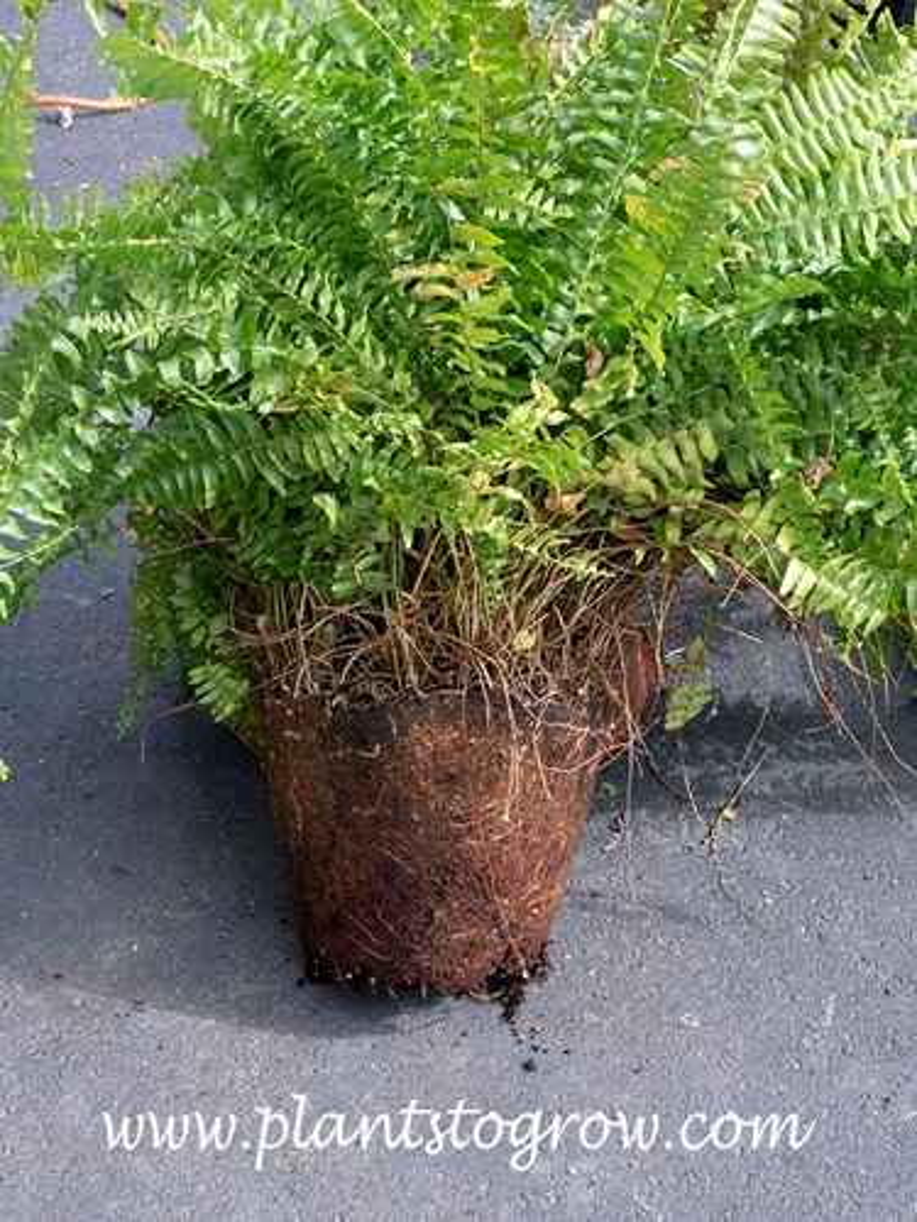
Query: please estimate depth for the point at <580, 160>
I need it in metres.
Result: Roughly 1.63 m.
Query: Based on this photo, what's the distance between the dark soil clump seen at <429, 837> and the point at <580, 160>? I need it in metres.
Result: Roughly 0.45 m.
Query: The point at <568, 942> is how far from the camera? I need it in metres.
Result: Roughly 1.85 m.
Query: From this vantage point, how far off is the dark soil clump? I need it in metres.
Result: Roughly 1.73 m.
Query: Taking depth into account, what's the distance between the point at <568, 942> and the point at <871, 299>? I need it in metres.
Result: Roughly 0.51 m.
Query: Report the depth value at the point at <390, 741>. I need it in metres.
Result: Roughly 1.71 m.
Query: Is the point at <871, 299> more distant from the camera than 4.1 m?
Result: No.
